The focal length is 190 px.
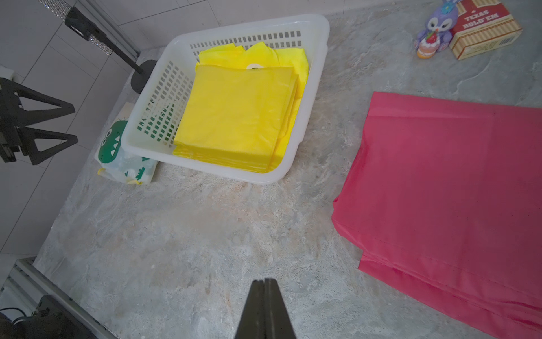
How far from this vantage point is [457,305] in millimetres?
202

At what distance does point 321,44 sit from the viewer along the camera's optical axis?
0.274 m

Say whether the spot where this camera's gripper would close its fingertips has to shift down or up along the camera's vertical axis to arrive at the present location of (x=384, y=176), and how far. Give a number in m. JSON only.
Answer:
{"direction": "up", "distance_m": 0.050}

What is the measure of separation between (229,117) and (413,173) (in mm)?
312

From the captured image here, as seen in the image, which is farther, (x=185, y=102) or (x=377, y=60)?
(x=185, y=102)

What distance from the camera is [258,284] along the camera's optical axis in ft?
0.286

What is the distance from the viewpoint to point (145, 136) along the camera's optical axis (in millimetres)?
410

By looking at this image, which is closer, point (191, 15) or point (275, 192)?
point (275, 192)

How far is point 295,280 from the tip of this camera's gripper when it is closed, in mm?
219

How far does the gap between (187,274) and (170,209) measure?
0.137 m

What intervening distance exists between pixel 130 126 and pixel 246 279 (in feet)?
1.172

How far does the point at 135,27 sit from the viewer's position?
2.137 ft

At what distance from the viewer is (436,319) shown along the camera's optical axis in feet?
0.725

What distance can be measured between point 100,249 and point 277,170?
49.3 cm

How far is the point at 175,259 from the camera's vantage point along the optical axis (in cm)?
37.1

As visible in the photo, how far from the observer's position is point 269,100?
353 mm

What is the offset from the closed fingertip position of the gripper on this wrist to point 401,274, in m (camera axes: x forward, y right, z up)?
(0.131, 0.163, -0.059)

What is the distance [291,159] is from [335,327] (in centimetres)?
21.6

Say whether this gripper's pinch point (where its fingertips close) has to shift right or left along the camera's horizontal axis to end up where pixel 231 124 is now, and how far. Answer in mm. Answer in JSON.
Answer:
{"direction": "left", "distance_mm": 66}

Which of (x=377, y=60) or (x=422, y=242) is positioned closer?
(x=422, y=242)

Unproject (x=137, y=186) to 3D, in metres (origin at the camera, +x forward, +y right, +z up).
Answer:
(0.480, -0.320, -0.023)

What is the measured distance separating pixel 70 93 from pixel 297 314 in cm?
87.2

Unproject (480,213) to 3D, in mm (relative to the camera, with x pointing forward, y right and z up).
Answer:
(209, 238, -39)

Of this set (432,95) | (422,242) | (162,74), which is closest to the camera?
(422,242)

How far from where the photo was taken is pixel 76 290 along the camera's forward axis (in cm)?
43.9

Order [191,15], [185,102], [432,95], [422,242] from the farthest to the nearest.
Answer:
[191,15] > [185,102] > [432,95] > [422,242]

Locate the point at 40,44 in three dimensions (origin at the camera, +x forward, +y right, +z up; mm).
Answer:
(545, -643, 354)
